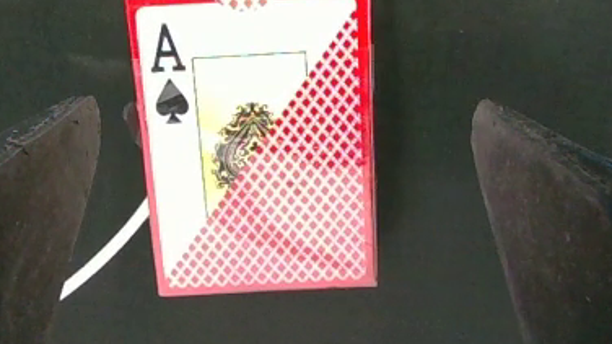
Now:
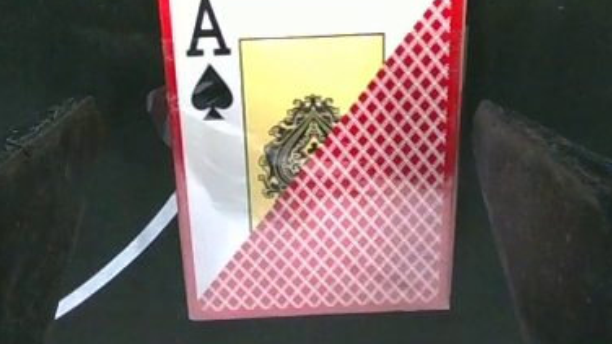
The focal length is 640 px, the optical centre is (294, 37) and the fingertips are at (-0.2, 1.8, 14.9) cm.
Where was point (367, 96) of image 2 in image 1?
[295, 102]
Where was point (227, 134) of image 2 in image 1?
[185, 135]
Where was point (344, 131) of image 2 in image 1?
[278, 131]
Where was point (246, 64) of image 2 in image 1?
[198, 78]
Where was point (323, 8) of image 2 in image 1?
[257, 32]
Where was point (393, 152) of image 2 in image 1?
[319, 149]
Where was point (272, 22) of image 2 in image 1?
[217, 43]
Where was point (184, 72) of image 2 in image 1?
[150, 85]
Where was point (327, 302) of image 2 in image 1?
[273, 279]
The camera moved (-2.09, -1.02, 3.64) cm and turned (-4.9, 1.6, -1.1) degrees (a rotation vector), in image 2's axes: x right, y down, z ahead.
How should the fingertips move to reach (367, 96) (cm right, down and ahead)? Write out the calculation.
Same point in image 1: (295, 102)
Lens distortion: small
Without the rotation = (295, 102) rotated by (4.9, -1.6, 1.1) degrees = (276, 47)
Disparity in x = 276 - 367 = -91 px
Pixels from centre = 276 - 294 = -18 px
Depth = (focal length · move right - pixels from centre · move ahead) / disparity = (640 · (-2.09) - (-18) · 3.64) / (-91) = (-1337.6 - (-65.52)) / (-91) = -1272.08 / (-91) = 14.0 cm
Right of the camera = (x - centre x) · depth / focal length = (367 - 294) · 14.0 / 640 = 1.6 cm
Down from the camera = (y - centre y) · depth / focal length = (96 - 37) · 14.0 / 640 = 1.3 cm
Offset = (right, down, depth) - fingertips = (1.6, 1.3, 14.0) - (-0.2, 1.8, 14.9) = (1.8, -0.5, -0.9) cm
Is that point where the fingertips would close? maybe
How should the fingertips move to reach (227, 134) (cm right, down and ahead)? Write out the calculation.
Same point in image 1: (185, 135)
Lens distortion: small
Without the rotation = (185, 135) rotated by (4.9, -1.6, 1.1) degrees = (166, 78)
Disparity in x = 166 - 227 = -61 px
Pixels from centre = 166 - 294 = -128 px
Depth = (focal length · move right - pixels from centre · move ahead) / disparity = (640 · (-2.09) - (-128) · 3.64) / (-61) = (-1337.6 - (-465.92)) / (-61) = -871.68 / (-61) = 14.3 cm
Right of the camera = (x - centre x) · depth / focal length = (227 - 294) · 14.3 / 640 = -1.5 cm
Down from the camera = (y - centre y) · depth / focal length = (134 - 37) · 14.3 / 640 = 2.2 cm
Offset = (right, down, depth) - fingertips = (-1.5, 2.2, 14.3) - (-0.2, 1.8, 14.9) = (-1.3, 0.4, -0.6) cm
Is that point where the fingertips would close? yes
